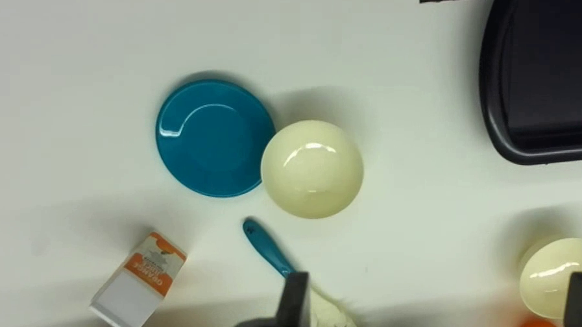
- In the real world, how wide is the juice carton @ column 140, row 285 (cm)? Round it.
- I'd say 4 cm.
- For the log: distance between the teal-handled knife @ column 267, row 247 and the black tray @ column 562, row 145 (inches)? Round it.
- approx 11 in
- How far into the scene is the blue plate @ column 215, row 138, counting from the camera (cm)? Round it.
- Estimated at 40 cm.
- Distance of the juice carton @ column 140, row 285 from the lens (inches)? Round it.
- Looks like 14 in.
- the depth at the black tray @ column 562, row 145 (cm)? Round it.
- Roughly 39 cm.
